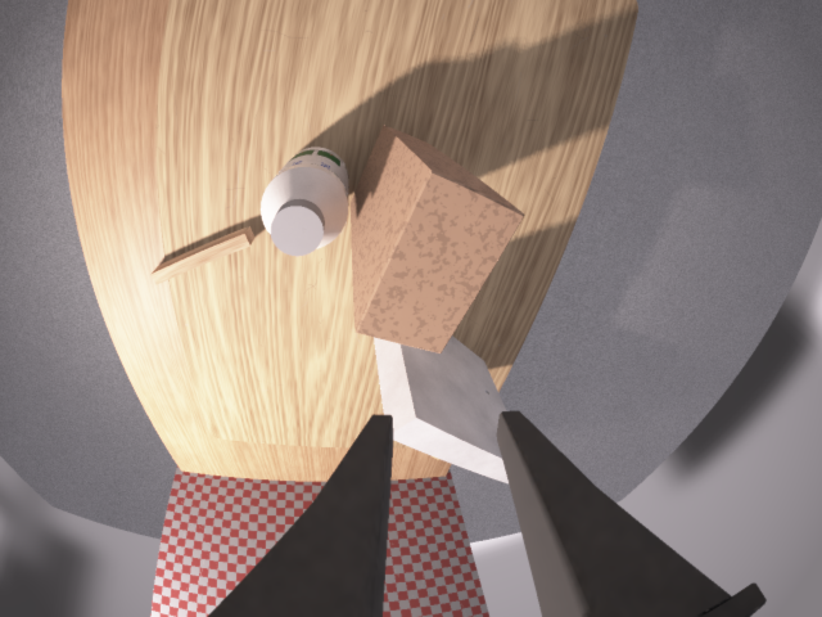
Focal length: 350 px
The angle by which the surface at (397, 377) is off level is 90°.
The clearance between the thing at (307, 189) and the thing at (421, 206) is 7 millimetres.
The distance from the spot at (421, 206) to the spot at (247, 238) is 218 millimetres.
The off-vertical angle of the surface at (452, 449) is 90°.
